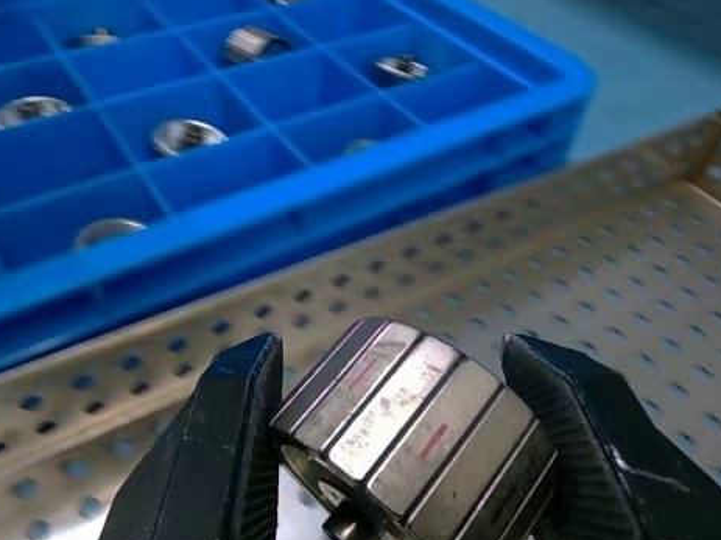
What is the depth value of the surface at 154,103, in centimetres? 26.6
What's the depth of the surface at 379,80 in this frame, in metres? 0.313
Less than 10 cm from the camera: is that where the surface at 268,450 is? yes
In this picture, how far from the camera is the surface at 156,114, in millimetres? 269
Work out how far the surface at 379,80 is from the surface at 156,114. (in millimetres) 113
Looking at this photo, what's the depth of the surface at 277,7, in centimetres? 33.5
